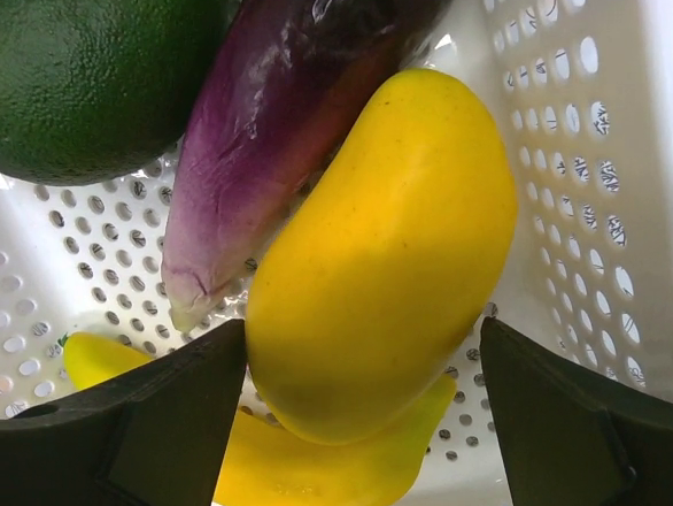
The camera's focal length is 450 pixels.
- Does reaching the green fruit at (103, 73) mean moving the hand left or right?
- Left
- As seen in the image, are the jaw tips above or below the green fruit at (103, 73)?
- Below
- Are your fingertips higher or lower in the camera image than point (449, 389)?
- Higher
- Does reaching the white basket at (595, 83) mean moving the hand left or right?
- Right
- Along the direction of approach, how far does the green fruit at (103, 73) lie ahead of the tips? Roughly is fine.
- About 3 centimetres
